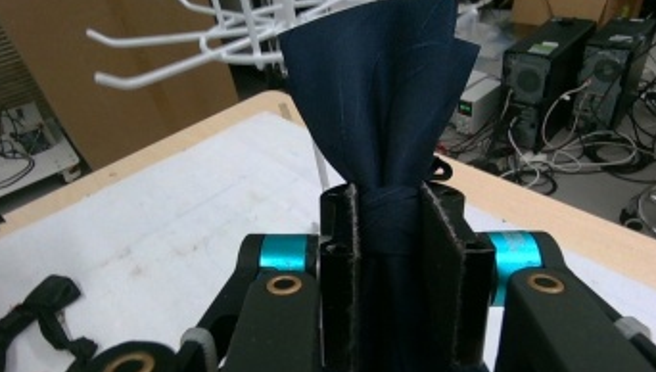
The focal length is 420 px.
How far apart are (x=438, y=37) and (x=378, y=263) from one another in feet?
0.170

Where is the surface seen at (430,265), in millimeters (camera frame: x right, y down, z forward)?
(21, 17, 86)

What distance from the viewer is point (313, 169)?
0.486 meters

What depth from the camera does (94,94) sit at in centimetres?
174.0

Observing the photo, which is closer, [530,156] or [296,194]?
[296,194]

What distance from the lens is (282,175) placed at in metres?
0.486

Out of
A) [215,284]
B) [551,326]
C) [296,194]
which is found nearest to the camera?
[551,326]

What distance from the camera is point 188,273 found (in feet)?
1.257

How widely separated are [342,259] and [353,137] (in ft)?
0.108

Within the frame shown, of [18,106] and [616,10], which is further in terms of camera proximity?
[18,106]

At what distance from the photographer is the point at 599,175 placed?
4.515 ft

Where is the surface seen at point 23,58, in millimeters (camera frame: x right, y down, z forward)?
(-1089, -456, 1551)

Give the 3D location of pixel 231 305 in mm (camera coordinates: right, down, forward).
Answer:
(-17, 22, 75)

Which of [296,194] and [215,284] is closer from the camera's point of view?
[215,284]

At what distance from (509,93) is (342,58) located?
154.8 centimetres

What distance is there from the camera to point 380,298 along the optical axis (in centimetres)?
8.8

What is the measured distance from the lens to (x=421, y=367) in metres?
0.080

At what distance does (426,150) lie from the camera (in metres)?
0.095

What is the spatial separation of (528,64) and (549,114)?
0.668 feet

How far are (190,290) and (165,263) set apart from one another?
50mm

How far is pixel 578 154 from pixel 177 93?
168.7 centimetres

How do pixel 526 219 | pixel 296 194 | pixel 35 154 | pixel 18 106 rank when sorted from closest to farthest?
pixel 526 219, pixel 296 194, pixel 35 154, pixel 18 106

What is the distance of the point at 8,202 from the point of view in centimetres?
185.9
